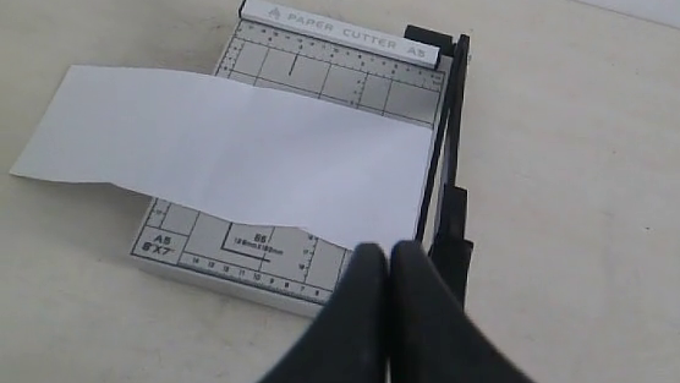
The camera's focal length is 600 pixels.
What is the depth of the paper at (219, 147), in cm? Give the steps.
Real size ≈ 29.3 cm
Opposite edges: (47, 110), (421, 192)
Apparent size = √((421 − 47)² + (192 − 110)²) = 383 px
Distance = focal length × real size / apparent size = 600 × 29.3 / 383 = 45.9 cm
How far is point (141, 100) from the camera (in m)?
0.446
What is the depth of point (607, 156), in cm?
51.6
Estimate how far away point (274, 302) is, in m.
0.401
